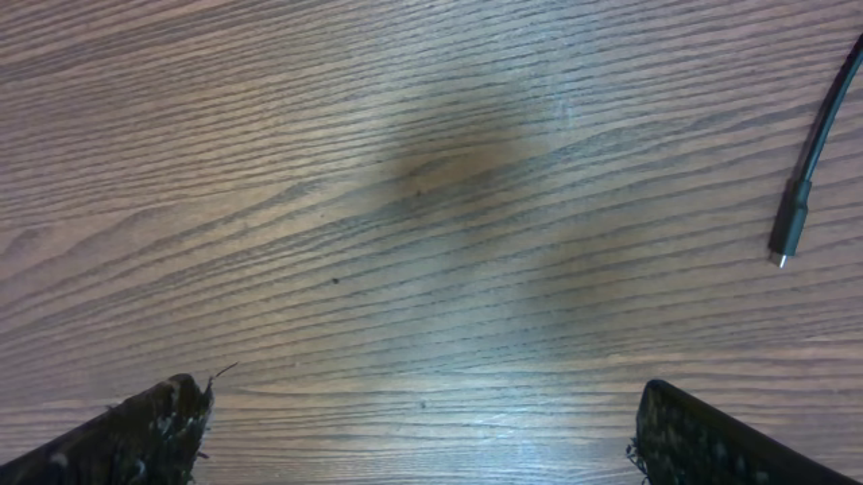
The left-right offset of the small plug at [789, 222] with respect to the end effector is 16.8 cm to the right.
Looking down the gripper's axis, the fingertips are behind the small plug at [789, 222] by 11.7 cm.
